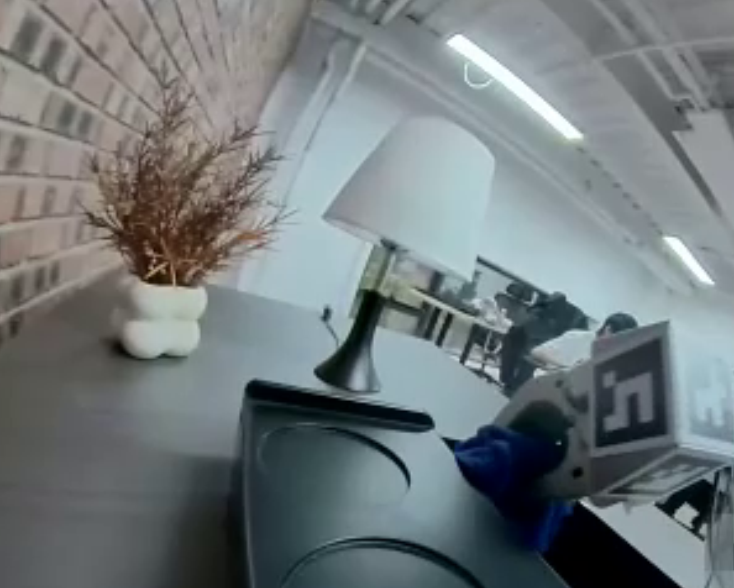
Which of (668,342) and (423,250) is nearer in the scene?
(668,342)

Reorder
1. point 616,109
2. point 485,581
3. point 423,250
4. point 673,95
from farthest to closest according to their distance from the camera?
point 616,109, point 673,95, point 423,250, point 485,581

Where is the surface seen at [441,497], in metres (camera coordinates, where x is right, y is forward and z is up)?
(0.034, 0.184, -0.109)

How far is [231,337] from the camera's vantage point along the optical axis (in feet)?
1.99

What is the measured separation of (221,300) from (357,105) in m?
3.19

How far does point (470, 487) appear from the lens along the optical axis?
7.94 inches

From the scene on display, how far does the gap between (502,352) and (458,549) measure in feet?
7.89

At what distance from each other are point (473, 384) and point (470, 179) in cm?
46.2

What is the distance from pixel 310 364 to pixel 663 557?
1.863 feet

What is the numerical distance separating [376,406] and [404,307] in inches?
159.14

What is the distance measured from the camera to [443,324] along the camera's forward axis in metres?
3.84

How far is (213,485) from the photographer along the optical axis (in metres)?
0.27

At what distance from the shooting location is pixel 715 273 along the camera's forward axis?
129.65 inches

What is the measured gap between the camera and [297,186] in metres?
3.58

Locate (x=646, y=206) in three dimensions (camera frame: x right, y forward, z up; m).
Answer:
(2.807, 3.423, 1.181)

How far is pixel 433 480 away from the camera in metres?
0.20

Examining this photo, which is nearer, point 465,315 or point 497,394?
point 497,394

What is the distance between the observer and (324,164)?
3587 millimetres

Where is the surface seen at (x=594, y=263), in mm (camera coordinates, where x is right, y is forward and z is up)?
(2493, 3881, 507)

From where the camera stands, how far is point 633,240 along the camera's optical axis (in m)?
3.71

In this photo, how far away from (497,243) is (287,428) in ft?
12.69

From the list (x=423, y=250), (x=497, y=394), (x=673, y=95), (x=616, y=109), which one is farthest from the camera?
(x=616, y=109)

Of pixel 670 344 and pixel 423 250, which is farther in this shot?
pixel 423 250
